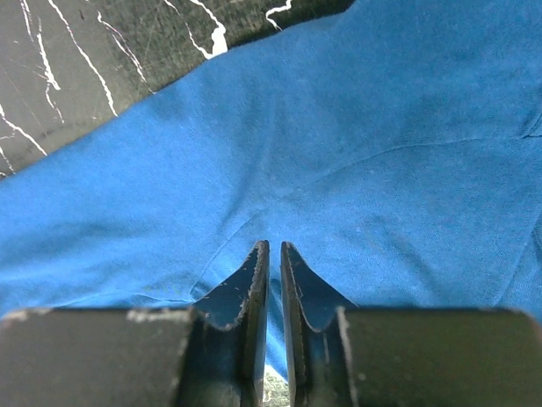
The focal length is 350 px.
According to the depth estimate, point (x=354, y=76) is 12.8 cm from the camera.
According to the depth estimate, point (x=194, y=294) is 22.8 cm from the camera.
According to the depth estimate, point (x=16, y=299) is 30.2 cm from the camera.
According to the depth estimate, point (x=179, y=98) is 16.6 cm from the camera.
